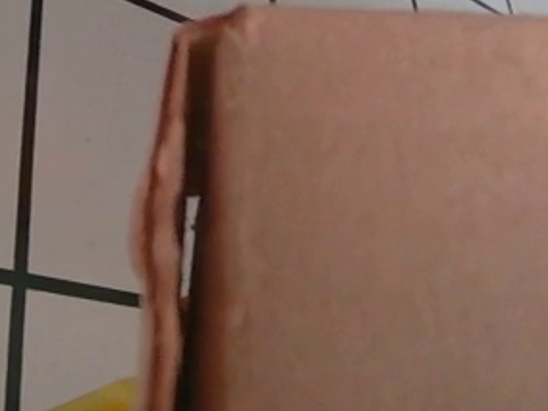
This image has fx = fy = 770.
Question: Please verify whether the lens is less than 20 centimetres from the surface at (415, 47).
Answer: yes

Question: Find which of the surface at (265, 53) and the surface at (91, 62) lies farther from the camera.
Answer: the surface at (91, 62)

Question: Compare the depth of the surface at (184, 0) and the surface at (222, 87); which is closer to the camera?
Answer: the surface at (222, 87)

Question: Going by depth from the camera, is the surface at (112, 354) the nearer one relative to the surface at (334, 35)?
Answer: no

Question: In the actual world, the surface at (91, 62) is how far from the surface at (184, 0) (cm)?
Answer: 5.3 centimetres

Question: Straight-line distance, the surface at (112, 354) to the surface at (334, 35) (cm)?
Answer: 14.2 centimetres

